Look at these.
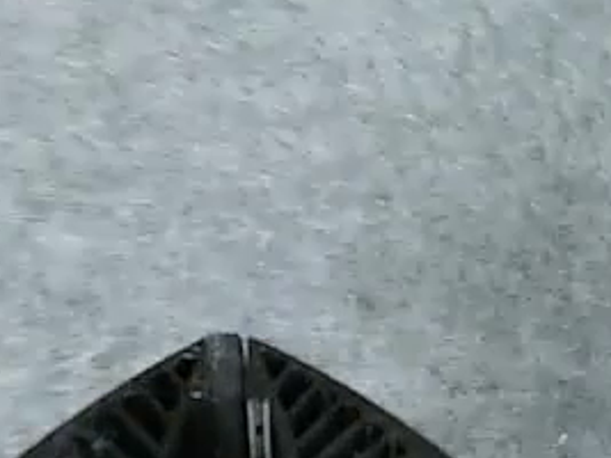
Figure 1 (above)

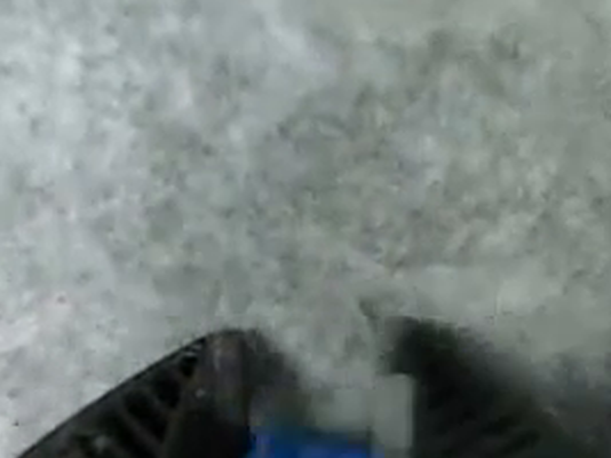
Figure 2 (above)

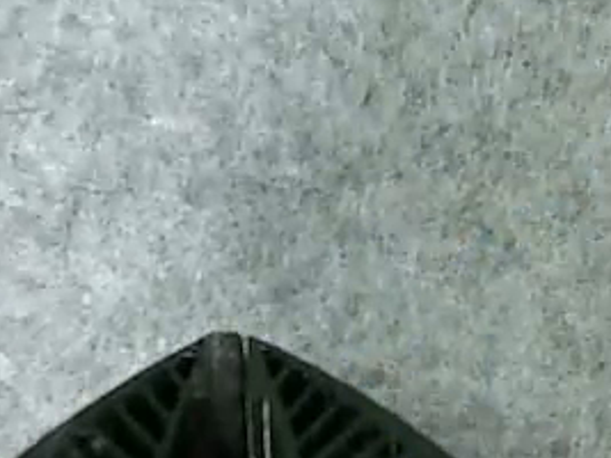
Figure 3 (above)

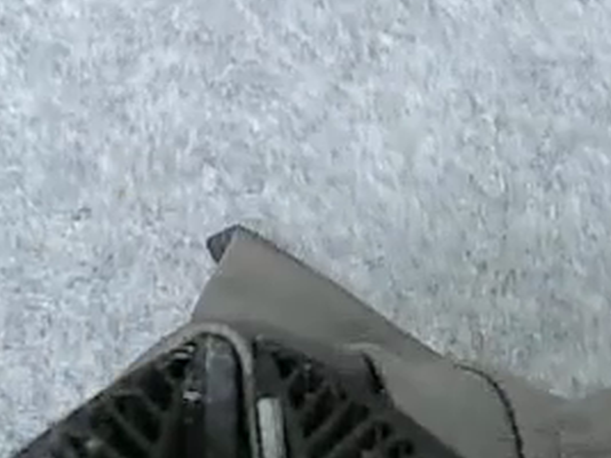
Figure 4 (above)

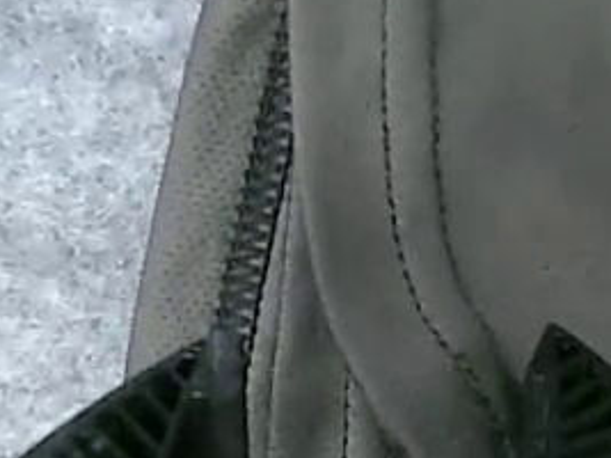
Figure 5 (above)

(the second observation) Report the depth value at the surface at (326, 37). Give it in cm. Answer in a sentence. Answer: Seen from the camera, the surface at (326, 37) lies at a depth of 10.7 cm.
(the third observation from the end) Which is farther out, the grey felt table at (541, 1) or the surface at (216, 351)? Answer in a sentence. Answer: Out of the grey felt table at (541, 1) and the surface at (216, 351), the one further from the camera is the grey felt table at (541, 1).
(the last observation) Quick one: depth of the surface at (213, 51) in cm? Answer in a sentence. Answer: The z-distance from the camera to the surface at (213, 51) is 13.6 cm.
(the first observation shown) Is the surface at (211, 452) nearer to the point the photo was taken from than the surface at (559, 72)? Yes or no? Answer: yes
